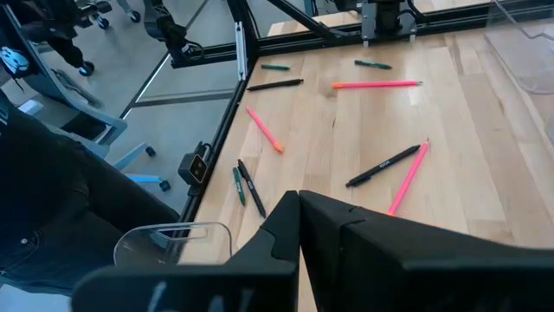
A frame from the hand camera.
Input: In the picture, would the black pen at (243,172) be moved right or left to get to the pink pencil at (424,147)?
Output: Right.
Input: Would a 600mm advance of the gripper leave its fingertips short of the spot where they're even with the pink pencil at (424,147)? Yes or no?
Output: No.
